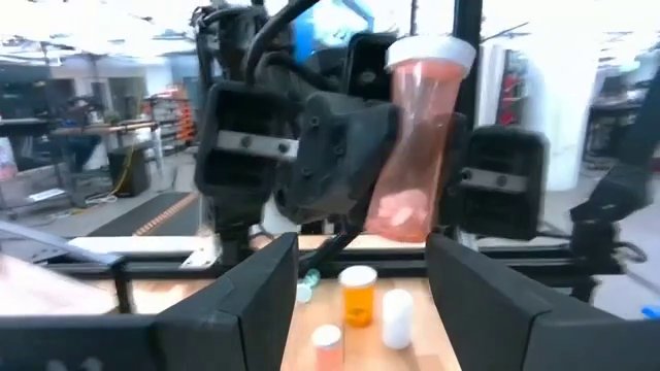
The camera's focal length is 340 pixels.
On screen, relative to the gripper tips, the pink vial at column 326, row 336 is lower.
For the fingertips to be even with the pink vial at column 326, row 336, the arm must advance 0.157 metres.
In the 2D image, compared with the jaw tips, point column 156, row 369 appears lower.
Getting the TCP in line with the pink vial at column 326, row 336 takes 0.017 metres left and 0.189 metres down.
